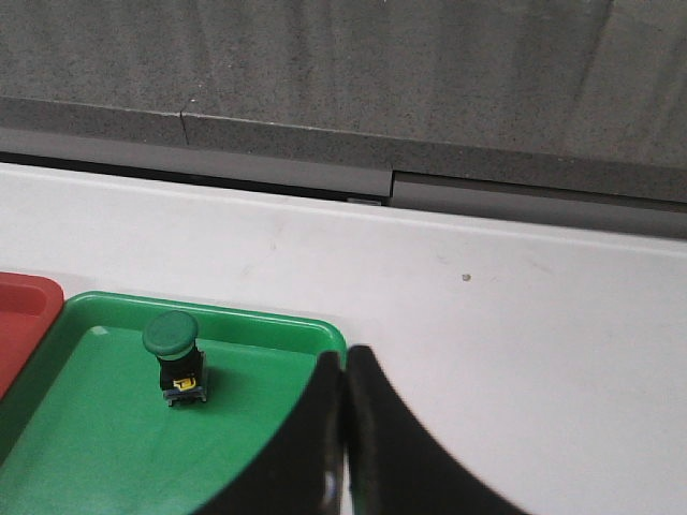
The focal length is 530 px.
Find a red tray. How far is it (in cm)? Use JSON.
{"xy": [32, 299], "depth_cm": 47.2}
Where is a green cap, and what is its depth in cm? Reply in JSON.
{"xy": [170, 333], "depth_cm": 37.7}
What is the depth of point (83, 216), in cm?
58.1
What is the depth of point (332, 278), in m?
0.520
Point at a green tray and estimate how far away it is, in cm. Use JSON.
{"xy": [93, 442], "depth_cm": 39.7}
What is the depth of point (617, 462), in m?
0.396
